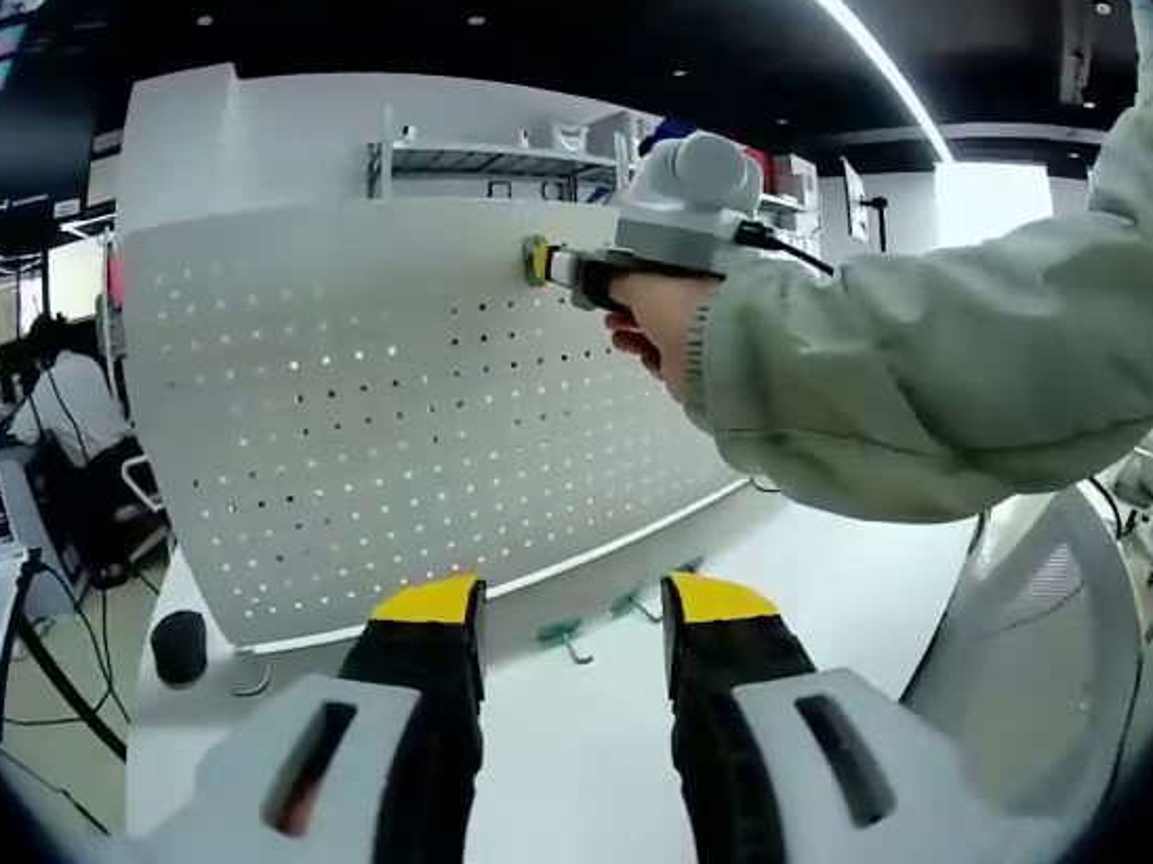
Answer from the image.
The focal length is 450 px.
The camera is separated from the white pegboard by 30.1 cm.
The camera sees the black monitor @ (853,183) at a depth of 172.1 cm.
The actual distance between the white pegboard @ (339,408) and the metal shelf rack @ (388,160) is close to 206.0 cm.
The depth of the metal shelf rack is 190.4 cm.
